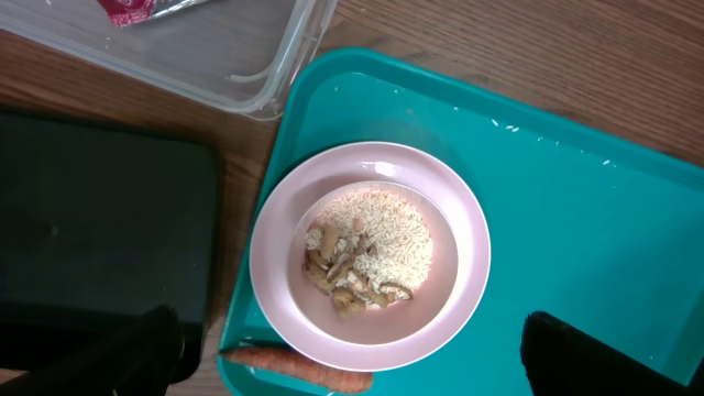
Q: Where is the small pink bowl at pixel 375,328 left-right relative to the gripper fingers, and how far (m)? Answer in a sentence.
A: Lining my fingers up with the small pink bowl at pixel 375,328 takes a sideways move of 0.018 m to the right.
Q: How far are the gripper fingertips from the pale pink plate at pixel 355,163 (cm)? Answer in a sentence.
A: The pale pink plate at pixel 355,163 lies roughly 18.2 cm from the fingertips.
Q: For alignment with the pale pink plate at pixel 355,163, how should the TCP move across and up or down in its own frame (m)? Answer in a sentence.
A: To center the pale pink plate at pixel 355,163 on the tool axis, the gripper moves 0.002 m to the right and 0.021 m down.
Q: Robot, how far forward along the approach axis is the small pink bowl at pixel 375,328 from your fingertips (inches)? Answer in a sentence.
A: The axial distance from the jaws to the small pink bowl at pixel 375,328 is 5.2 in.
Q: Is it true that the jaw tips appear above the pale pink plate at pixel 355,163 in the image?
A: No.
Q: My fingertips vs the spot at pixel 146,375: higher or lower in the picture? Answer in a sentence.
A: In the picture, the fingertips appear higher than the spot at pixel 146,375.
